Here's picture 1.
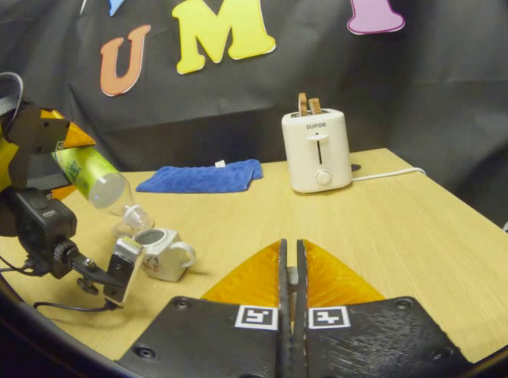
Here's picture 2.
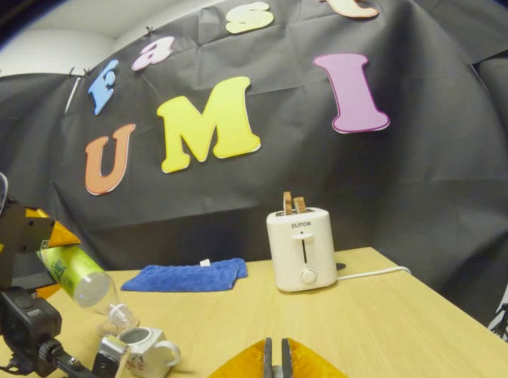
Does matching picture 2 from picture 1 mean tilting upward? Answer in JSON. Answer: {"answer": "yes"}
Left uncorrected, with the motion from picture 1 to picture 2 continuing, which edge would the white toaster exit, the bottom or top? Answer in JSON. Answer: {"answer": "bottom"}
